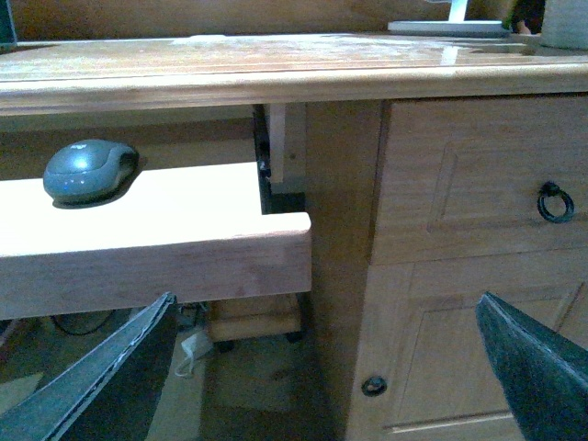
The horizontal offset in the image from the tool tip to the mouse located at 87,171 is 0.16 meters to the left.
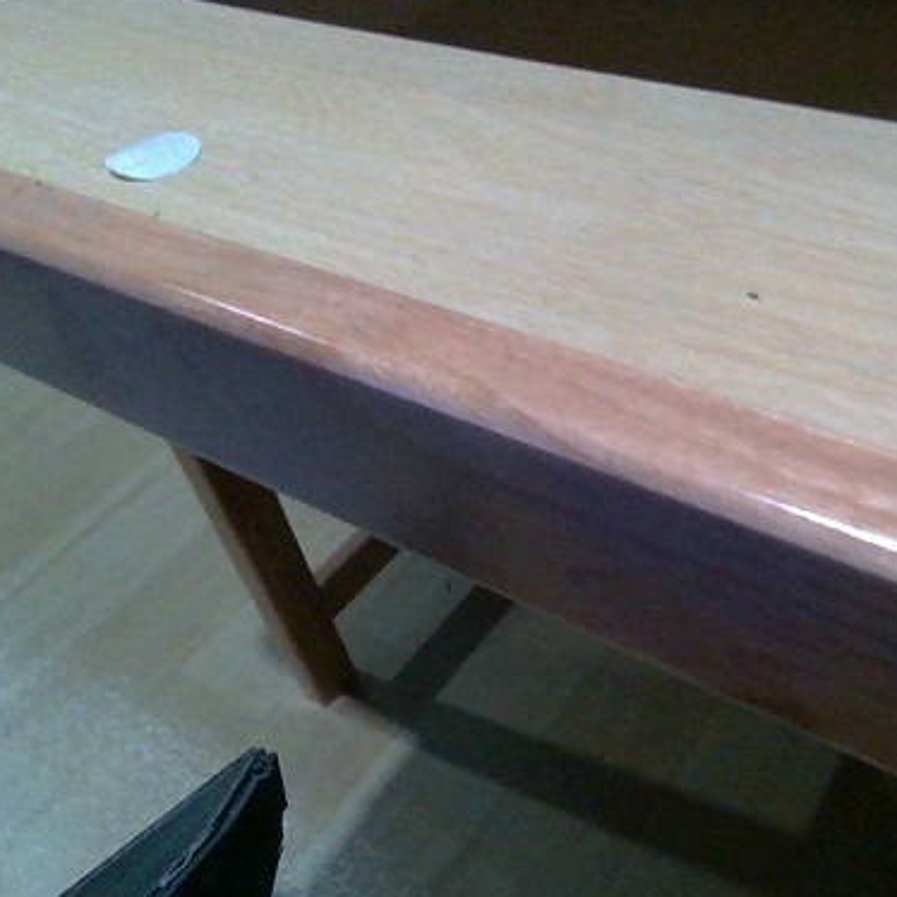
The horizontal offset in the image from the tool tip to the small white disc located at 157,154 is 0.12 meters to the left.
